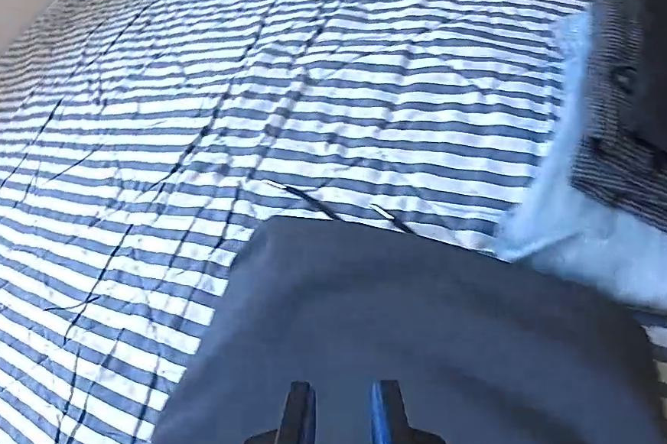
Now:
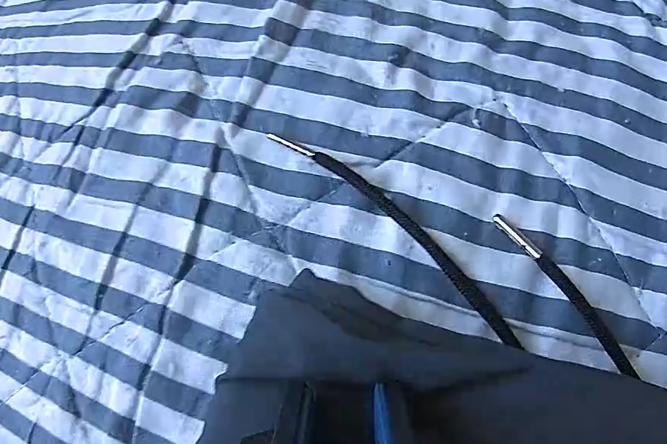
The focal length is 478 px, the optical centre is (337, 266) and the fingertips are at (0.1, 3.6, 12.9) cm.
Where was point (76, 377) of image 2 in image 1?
[153, 302]
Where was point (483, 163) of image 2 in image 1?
[368, 183]
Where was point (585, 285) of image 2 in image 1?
[419, 229]
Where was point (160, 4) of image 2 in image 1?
[207, 118]
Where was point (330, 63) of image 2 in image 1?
[296, 145]
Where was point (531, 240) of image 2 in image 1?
[389, 213]
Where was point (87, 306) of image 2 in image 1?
[164, 266]
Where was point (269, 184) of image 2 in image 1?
[263, 203]
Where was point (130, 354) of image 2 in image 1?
[185, 284]
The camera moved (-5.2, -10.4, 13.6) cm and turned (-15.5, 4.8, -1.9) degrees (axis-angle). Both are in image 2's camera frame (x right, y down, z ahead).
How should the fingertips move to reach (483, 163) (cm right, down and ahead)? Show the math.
Same point in image 1: (368, 183)
Lens distortion: small
Without the rotation = (368, 183) rotated by (15.5, -4.8, 1.9) degrees = (334, 40)
Parallax in x = 334 - 483 = -149 px
Pixels from centre = 334 - 337 = -3 px
Depth = (focal length * move right - pixels from centre * move ahead) / parallax = (478 * (-5.2) - (-3) * 13.6) / (-149) = (-2485.6 - (-40.8)) / (-149) = -2444.8 / (-149) = 16.4 cm
Right of the camera ≈ 5.3 cm
Down from the camera ≈ -3.7 cm
Offset = (right, down, depth) - fingertips = (5.3, -3.7, 16.4) - (0.1, 3.6, 12.9) = (5.2, -7.3, 3.5) cm
Would closing now pinch that exact spot? no
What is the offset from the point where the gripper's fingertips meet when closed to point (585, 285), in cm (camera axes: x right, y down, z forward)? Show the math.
Same point in image 1: (419, 229)
Lens distortion: too large to triangulate
Depth ≈ 13.8 cm
Right of the camera ≈ 7.9 cm
Down from the camera ≈ 0.6 cm
Offset = (right, down, depth) - fingertips = (7.9, 0.6, 13.8) - (0.1, 3.6, 12.9) = (7.8, -3.0, 0.9) cm
Would closing now pinch that exact spot? no
